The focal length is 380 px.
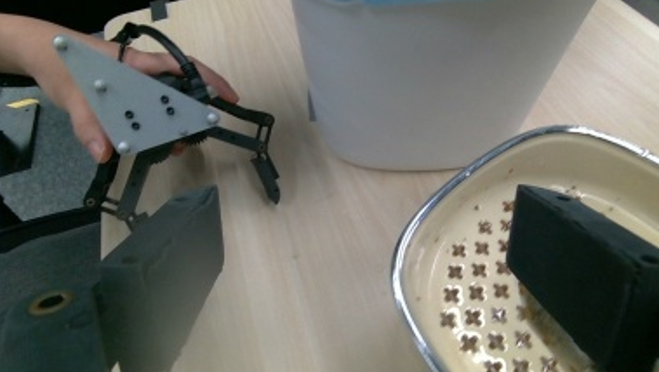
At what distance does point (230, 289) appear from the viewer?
28.5cm

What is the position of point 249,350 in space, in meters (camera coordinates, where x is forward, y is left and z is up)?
(0.261, 0.055, -0.113)

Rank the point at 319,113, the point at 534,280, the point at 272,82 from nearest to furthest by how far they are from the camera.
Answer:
the point at 534,280 → the point at 319,113 → the point at 272,82

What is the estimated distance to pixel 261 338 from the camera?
0.264 meters

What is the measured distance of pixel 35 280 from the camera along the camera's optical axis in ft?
1.206

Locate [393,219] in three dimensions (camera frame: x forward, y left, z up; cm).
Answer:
(30.7, -5.2, -2.7)

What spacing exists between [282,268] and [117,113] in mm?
155

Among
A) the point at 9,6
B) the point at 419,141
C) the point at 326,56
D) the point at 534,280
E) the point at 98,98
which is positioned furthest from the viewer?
the point at 9,6

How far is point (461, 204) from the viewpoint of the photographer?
0.606 feet

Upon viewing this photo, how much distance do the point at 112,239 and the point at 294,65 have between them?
250 millimetres

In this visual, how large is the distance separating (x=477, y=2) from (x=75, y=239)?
0.424 m

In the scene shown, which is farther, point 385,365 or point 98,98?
point 385,365

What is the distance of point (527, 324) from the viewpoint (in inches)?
6.36

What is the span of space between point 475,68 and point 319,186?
158 mm

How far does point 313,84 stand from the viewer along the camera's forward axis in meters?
0.285

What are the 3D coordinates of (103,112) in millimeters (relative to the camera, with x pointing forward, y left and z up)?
(213, 128, 42)

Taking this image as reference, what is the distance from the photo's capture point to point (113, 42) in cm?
28.6

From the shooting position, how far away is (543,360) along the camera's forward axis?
0.154 m

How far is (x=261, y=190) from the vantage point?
330mm

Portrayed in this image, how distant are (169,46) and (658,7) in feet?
6.575

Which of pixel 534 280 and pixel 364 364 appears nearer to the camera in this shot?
pixel 534 280

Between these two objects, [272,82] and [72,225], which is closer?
[272,82]

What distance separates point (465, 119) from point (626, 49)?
27.5 centimetres
